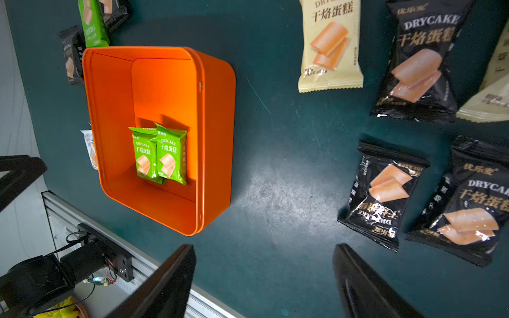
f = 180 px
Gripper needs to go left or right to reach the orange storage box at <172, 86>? left
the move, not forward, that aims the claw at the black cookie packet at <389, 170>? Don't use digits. right eleven centimetres, up one centimetre
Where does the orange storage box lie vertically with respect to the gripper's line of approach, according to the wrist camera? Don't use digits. up six centimetres
